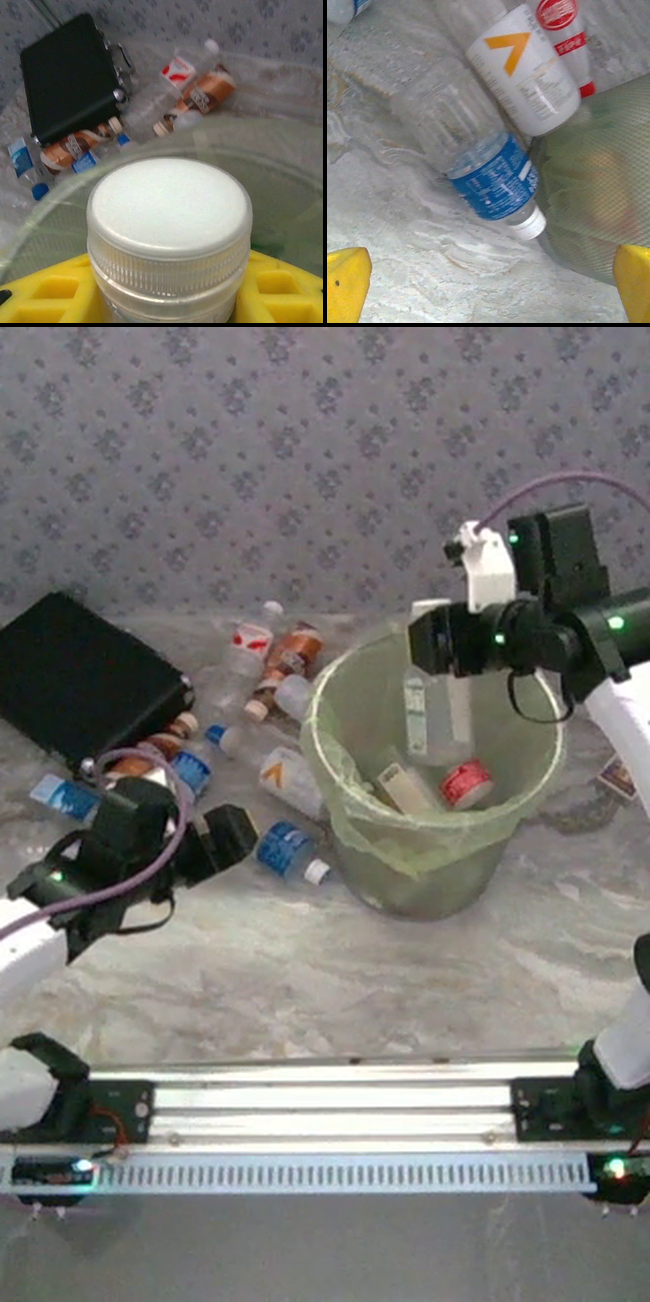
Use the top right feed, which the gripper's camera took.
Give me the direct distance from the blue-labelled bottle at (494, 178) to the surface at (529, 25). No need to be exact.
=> about 13 cm
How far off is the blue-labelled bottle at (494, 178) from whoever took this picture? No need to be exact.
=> about 19 cm
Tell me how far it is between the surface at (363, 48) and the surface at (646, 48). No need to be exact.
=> about 51 cm
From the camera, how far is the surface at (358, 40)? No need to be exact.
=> about 20 cm
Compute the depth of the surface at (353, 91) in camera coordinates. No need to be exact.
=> about 19 cm
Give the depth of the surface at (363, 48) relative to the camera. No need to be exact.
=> about 20 cm
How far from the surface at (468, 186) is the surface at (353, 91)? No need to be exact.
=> about 11 cm
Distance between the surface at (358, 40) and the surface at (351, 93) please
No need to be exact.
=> about 4 cm
